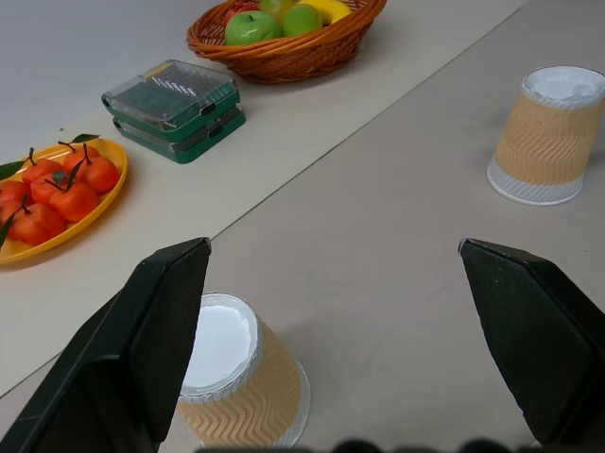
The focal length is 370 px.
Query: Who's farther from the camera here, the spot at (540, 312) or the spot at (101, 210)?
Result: The farther one is the spot at (101, 210).
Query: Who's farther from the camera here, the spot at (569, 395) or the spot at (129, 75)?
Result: The farther one is the spot at (129, 75).
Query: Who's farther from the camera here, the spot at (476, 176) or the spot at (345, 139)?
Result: The farther one is the spot at (345, 139).
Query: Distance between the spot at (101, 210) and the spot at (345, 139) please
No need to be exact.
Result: My estimate is 0.26 meters.
